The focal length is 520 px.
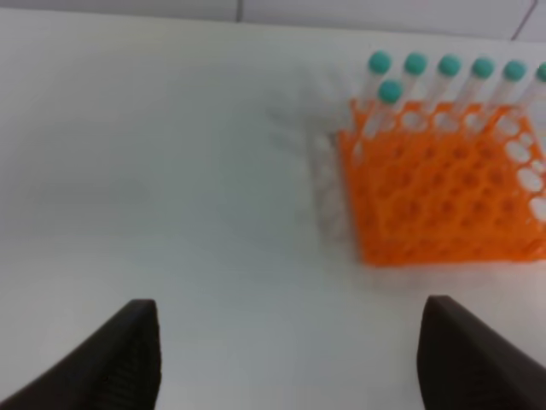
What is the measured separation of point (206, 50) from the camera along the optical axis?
0.62 metres

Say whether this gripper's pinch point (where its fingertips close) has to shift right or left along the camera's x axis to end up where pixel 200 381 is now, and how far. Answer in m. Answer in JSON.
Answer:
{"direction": "left", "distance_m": 0.064}

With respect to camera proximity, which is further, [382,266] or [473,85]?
[473,85]

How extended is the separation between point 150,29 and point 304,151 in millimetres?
245

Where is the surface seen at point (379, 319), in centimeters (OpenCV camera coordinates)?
(9.0, 9.9, 46.2)

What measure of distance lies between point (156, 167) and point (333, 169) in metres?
0.18

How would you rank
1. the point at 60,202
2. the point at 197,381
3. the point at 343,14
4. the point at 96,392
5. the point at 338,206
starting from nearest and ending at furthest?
the point at 96,392, the point at 197,381, the point at 60,202, the point at 338,206, the point at 343,14

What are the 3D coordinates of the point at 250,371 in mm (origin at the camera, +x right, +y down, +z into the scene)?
(-22, 130, 416)

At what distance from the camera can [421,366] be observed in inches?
4.87

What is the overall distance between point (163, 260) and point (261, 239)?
0.301 feet

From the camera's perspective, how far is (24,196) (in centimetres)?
46.6

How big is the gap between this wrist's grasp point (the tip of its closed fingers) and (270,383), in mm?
309

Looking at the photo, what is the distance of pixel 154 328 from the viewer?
11.9 centimetres

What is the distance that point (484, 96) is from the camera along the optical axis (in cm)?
66.4

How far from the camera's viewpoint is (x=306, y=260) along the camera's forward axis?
481 millimetres

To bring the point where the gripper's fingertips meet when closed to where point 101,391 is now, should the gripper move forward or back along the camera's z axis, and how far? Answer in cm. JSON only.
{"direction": "back", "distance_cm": 3.6}

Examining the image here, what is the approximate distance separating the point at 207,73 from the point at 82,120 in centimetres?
15.3

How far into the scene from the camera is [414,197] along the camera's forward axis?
0.48m

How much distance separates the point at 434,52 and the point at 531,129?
18.6 centimetres

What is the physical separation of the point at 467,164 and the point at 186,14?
397mm

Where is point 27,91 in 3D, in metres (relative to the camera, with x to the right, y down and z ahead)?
(-0.255, -0.119, 0.534)

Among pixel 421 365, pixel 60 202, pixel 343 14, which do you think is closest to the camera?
pixel 421 365

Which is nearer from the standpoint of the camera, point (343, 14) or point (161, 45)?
point (161, 45)

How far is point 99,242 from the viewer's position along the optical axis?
1.488ft

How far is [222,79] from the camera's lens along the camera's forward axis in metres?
0.60

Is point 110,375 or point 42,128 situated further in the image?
point 42,128

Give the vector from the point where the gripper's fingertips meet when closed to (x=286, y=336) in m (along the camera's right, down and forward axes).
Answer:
(0.004, 0.078, 0.313)
